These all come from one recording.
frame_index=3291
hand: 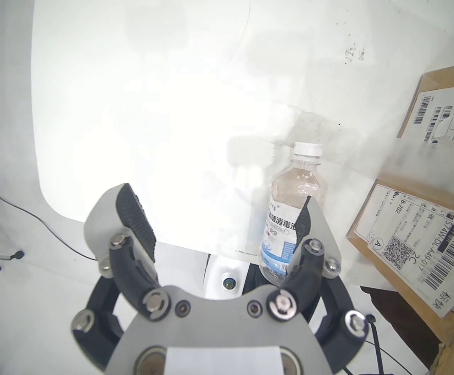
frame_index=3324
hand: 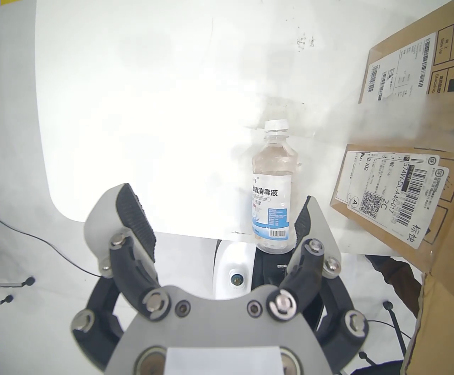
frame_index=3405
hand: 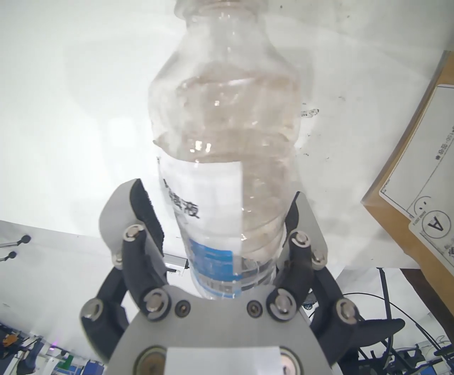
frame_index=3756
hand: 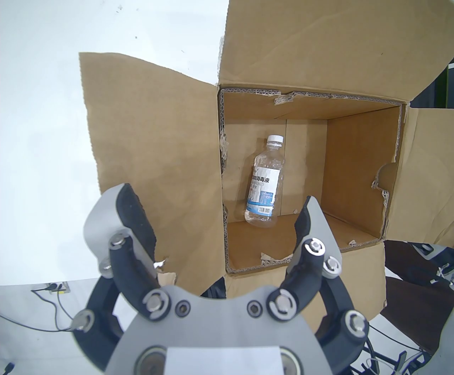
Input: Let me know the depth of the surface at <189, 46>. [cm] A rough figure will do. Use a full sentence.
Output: The z-distance from the camera to the surface at <189, 46> is 30cm.
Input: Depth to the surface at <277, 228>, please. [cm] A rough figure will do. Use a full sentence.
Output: The estimated depth of the surface at <277, 228> from the camera is 35cm.
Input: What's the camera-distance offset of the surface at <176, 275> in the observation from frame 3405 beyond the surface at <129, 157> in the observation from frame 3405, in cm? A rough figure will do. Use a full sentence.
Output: The additional distance from the camera to the surface at <176, 275> in the observation from frame 3405, beyond the surface at <129, 157> in the observation from frame 3405, is 113cm.
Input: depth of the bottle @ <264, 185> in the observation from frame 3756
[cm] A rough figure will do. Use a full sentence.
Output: The distance between the lens and the bottle @ <264, 185> in the observation from frame 3756 is 32cm.
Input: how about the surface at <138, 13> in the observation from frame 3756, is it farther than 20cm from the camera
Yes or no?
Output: yes
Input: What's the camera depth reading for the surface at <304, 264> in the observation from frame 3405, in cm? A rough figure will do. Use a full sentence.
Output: Measured from the camera, the surface at <304, 264> in the observation from frame 3405 is 8cm away.
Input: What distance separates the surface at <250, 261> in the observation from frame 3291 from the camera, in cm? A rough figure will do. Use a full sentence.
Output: The z-distance from the camera to the surface at <250, 261> in the observation from frame 3291 is 28cm.
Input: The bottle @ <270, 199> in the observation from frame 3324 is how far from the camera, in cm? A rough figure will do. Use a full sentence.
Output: From where the picture was taken, the bottle @ <270, 199> in the observation from frame 3324 is about 21cm away.
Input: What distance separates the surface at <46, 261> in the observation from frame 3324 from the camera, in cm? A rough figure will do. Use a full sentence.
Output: In camera coordinates, the surface at <46, 261> in the observation from frame 3324 has a depth of 113cm.
